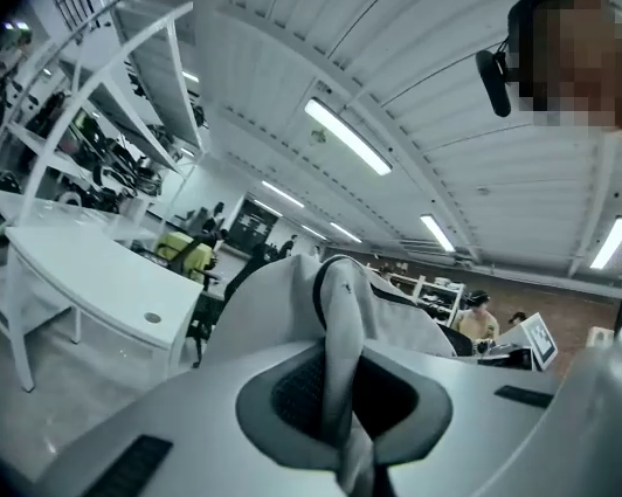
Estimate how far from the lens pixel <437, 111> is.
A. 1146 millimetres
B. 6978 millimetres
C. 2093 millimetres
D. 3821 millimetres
A
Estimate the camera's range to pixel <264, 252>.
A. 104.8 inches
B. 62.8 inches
B
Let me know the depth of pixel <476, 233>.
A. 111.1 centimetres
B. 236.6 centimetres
B
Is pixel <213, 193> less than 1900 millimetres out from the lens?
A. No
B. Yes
A
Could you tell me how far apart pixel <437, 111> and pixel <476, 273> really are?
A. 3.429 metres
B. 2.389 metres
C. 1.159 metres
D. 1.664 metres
A
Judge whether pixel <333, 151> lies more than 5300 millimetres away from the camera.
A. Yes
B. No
B
